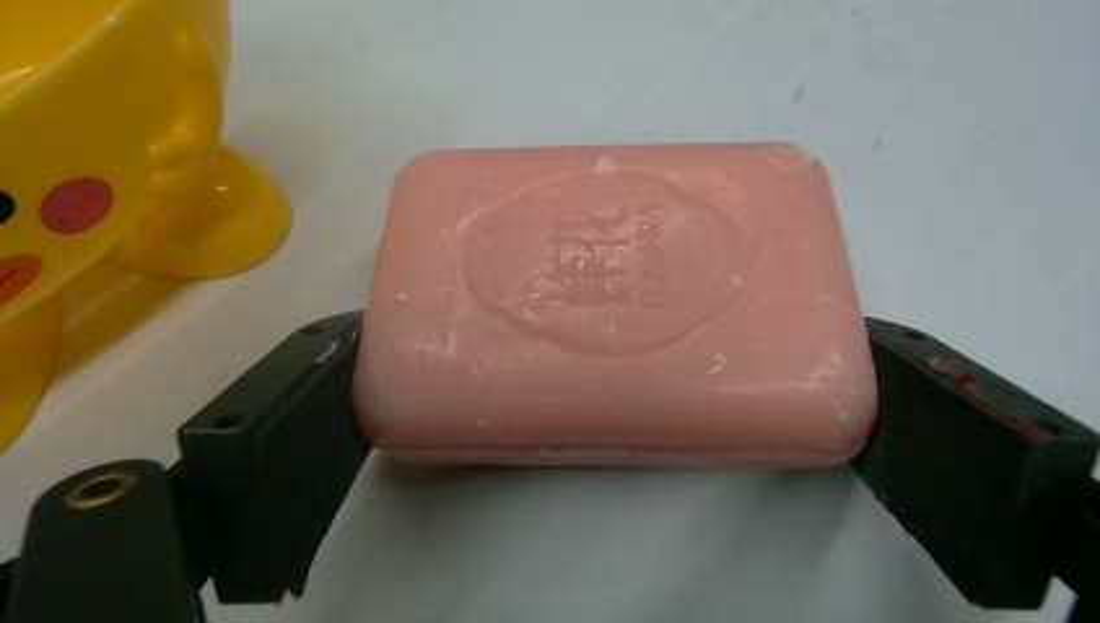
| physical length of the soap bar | 2.8 inches. |
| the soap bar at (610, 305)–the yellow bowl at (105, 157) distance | 3.0 inches. |
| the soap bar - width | 1.9 inches. |
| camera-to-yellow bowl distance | 3.2 inches. |
